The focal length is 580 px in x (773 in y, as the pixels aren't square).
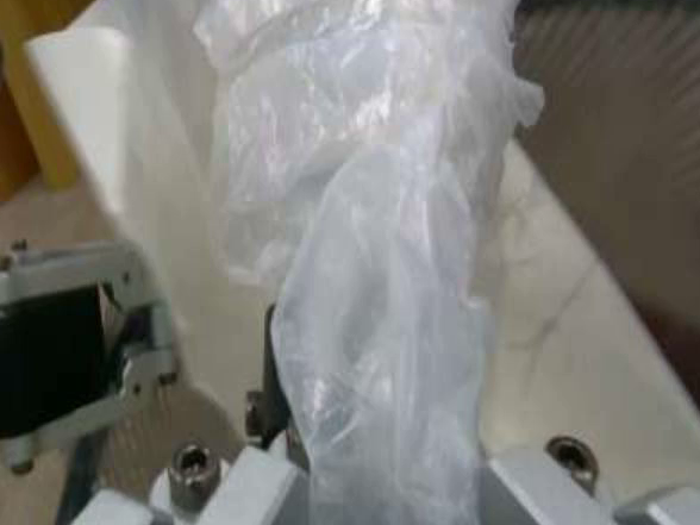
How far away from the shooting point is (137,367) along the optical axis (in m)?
0.17

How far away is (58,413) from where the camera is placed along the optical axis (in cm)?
14.6

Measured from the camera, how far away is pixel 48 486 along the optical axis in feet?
2.11

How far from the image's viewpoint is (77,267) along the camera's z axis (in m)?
0.15
